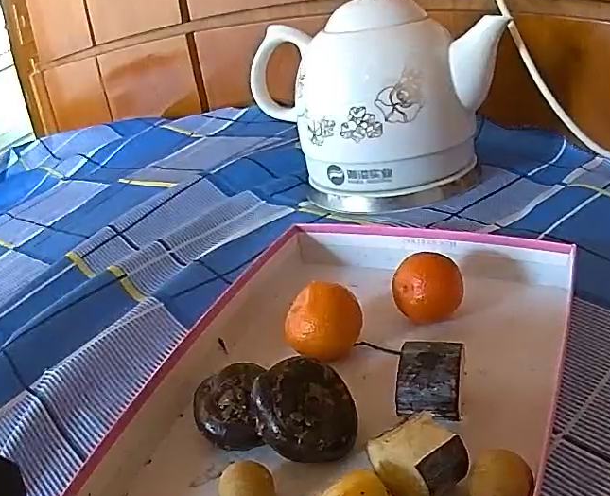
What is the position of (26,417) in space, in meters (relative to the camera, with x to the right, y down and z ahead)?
(-0.166, 0.085, 0.302)

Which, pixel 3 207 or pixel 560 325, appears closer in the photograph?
pixel 560 325

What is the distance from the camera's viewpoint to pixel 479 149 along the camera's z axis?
568 millimetres

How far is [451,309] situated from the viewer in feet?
1.005

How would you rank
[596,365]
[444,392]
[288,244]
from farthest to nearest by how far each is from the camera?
1. [288,244]
2. [596,365]
3. [444,392]

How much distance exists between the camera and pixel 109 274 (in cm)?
44.5

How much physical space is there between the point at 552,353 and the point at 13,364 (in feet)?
1.135

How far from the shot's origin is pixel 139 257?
462mm

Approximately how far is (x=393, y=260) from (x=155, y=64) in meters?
0.811

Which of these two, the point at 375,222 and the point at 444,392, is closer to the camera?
the point at 444,392

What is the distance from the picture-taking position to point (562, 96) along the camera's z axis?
0.522 metres

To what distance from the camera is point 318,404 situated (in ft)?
0.793

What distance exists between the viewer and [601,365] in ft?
0.885

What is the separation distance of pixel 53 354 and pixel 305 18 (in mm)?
533

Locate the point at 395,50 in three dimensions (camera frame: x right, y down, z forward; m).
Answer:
(0.062, -0.155, 0.429)

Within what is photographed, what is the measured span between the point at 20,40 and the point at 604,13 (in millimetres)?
2618

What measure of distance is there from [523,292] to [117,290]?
0.961 ft

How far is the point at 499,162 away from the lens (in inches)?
21.00

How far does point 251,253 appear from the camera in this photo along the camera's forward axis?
17.67 inches

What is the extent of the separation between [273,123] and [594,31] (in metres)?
0.438

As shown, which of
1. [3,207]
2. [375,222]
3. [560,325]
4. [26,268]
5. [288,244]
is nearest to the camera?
[560,325]

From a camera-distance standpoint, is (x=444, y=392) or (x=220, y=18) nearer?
(x=444, y=392)

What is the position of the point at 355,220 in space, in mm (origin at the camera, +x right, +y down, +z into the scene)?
(39, -22, 466)
